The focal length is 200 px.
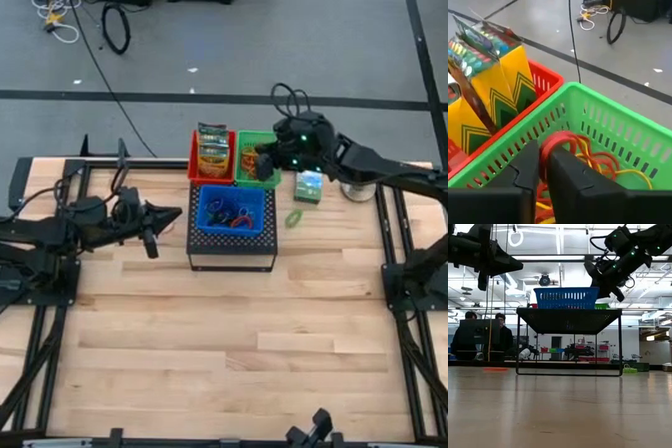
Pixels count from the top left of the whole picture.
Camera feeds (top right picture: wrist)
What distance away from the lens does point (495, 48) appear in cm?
14.9

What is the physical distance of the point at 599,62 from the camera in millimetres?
1784

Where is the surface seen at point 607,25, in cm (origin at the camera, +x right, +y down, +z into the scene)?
(46.3, -86.2, 212.4)

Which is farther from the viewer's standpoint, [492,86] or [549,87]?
[549,87]

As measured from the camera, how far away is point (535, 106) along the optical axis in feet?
0.562

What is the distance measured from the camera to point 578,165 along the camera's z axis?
0.077 metres

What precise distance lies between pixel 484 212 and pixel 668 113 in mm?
1530

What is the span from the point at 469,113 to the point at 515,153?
0.052m

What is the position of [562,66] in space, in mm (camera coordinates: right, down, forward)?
(17, -394, 1799)

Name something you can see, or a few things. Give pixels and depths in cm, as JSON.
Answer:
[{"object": "green basket", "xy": [651, 140], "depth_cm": 15.6}]

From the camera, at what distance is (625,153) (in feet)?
0.600

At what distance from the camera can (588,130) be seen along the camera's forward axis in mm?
204

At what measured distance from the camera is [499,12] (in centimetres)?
269.8

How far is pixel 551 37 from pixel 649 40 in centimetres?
89.6

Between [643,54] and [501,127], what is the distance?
5.992 ft

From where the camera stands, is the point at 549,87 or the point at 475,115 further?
the point at 549,87

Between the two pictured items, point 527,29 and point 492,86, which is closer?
point 492,86

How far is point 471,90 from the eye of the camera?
145mm
